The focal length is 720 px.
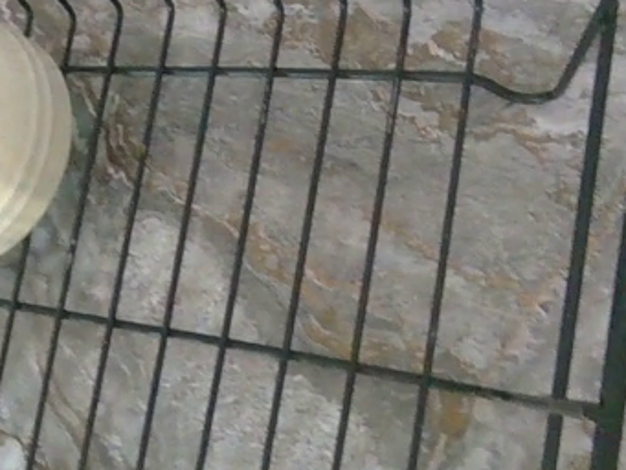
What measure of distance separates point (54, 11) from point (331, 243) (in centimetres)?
19.1

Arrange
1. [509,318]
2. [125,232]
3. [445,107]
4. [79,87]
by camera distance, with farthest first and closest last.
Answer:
[79,87] → [125,232] → [445,107] → [509,318]

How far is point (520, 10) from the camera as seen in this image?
291 millimetres

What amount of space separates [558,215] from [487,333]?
50mm

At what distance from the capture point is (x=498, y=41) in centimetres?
29.1

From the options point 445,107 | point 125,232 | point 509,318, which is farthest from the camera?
point 125,232

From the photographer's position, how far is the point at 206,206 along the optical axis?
0.311 m

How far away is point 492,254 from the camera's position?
0.277 metres

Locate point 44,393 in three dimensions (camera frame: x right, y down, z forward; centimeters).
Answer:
(-12.3, 7.3, 31.5)

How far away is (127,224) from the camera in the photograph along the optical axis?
319 millimetres

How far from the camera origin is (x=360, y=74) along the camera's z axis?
29.9 centimetres

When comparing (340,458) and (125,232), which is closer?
(340,458)

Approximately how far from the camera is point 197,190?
31.4 cm

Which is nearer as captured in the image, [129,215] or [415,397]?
[415,397]

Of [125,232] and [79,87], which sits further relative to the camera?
[79,87]

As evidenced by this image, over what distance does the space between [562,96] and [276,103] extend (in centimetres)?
11.2

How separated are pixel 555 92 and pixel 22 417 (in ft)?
0.868

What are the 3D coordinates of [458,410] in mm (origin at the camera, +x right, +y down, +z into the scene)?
(52, 64, 270)

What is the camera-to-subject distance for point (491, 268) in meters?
0.276

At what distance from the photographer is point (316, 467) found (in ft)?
0.916

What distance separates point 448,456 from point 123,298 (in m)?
0.151

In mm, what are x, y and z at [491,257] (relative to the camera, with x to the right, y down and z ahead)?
(65, 9, 277)

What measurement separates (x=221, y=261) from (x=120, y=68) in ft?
0.351
